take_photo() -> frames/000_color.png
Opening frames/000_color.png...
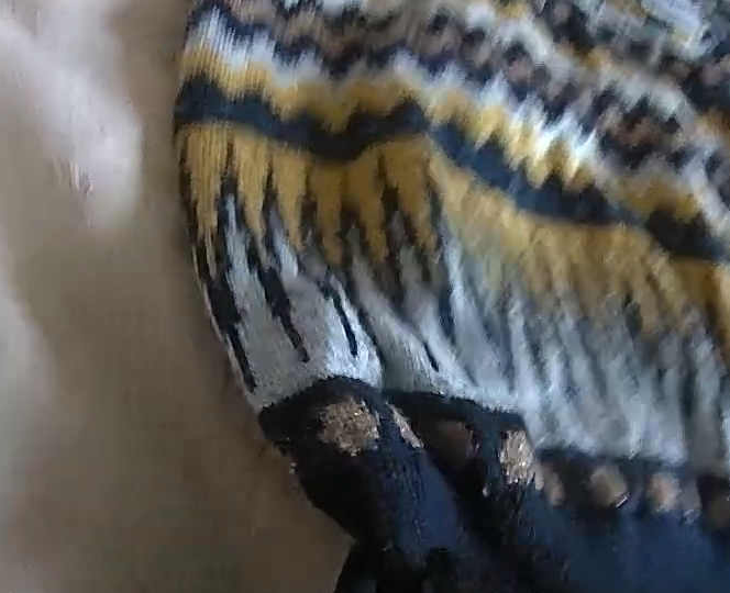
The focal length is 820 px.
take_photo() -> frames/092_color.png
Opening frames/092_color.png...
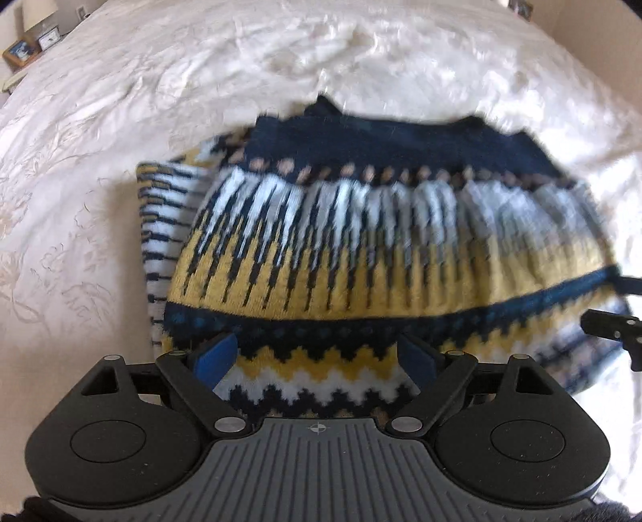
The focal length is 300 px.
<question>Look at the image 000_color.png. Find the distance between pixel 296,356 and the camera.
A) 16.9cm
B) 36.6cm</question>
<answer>A</answer>
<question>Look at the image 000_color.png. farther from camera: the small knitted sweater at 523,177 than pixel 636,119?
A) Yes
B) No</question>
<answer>B</answer>
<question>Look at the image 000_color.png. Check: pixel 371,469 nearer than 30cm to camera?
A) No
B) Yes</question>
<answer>B</answer>
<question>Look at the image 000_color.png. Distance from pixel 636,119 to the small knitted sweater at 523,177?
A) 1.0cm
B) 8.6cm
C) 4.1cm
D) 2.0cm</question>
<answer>B</answer>
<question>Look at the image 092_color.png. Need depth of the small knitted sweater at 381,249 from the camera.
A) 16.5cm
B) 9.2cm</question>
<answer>A</answer>
